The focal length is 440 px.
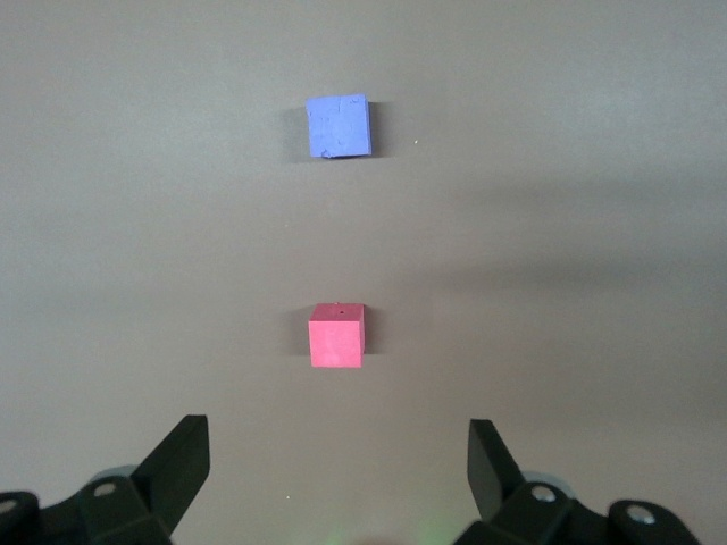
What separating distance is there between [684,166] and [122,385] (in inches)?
30.11

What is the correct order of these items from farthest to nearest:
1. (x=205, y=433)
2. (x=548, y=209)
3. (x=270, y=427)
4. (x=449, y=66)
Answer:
1. (x=270, y=427)
2. (x=548, y=209)
3. (x=449, y=66)
4. (x=205, y=433)

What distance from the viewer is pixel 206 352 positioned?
593 mm

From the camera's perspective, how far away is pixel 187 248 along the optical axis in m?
0.554

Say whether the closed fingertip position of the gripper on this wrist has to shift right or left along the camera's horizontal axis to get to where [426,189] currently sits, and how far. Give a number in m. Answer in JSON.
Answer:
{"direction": "right", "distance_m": 0.080}

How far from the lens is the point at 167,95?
50.6 centimetres

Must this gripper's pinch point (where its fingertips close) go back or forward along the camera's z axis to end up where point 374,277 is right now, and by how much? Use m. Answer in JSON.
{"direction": "forward", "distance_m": 0.385}

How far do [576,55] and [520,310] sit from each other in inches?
11.56

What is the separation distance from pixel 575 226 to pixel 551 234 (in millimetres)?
29

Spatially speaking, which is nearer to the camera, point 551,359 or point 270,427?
point 551,359

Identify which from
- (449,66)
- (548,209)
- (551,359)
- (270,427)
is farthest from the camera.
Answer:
(270,427)

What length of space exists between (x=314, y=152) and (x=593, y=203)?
0.326m

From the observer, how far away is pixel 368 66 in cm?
48.5

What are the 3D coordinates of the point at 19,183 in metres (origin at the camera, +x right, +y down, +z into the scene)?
(-0.432, -0.117, 0.543)

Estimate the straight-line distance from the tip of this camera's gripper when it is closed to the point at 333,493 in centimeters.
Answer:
54.3

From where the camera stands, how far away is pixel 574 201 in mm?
510

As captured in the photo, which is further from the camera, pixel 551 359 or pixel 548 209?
pixel 551 359

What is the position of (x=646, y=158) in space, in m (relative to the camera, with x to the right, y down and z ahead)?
(0.316, -0.134, 0.492)

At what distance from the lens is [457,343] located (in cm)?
56.6

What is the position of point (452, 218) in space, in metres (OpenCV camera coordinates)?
(0.102, -0.070, 0.524)

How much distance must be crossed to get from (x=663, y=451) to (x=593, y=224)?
33.5 cm

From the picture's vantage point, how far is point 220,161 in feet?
1.715

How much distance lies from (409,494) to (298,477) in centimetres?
16.3

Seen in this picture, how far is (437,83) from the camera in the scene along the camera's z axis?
1.591ft

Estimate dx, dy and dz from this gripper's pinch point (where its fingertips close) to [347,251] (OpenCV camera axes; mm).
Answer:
(-14, -94, 379)

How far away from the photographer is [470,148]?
0.501 metres
